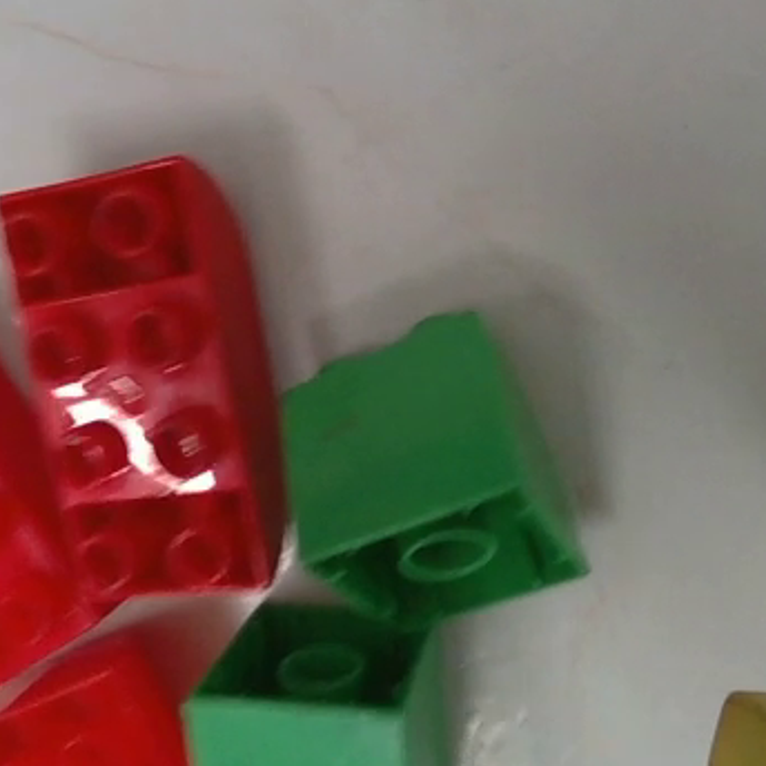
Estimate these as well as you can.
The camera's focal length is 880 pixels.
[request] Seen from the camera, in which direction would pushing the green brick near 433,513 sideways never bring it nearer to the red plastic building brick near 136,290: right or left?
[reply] Right.
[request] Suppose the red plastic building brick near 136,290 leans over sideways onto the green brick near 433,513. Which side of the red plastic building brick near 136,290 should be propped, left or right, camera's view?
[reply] Right.
